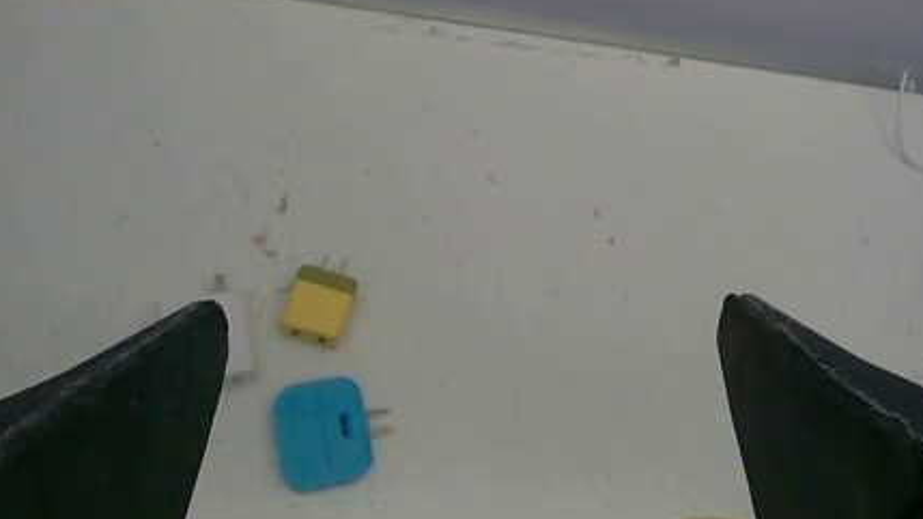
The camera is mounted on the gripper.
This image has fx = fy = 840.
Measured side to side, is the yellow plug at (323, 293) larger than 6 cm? no
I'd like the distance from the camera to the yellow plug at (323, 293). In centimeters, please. 56 cm
